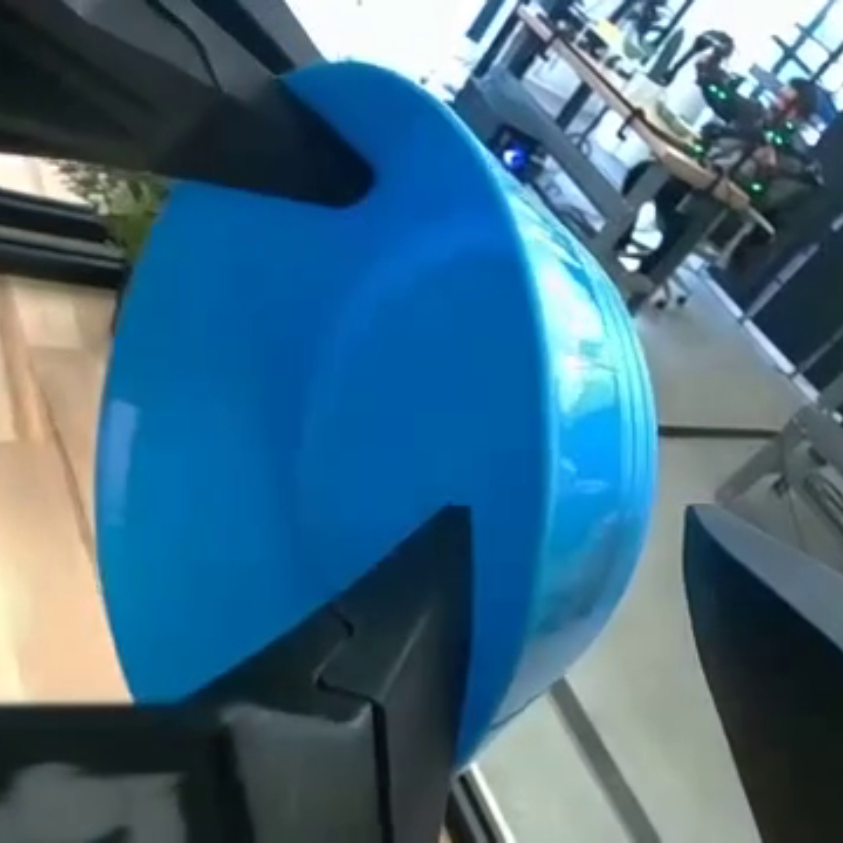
The blue bowl at (378, 366) is positioned to the gripper's left.
The blue bowl at (378, 366) has a depth from the camera of 6 in.
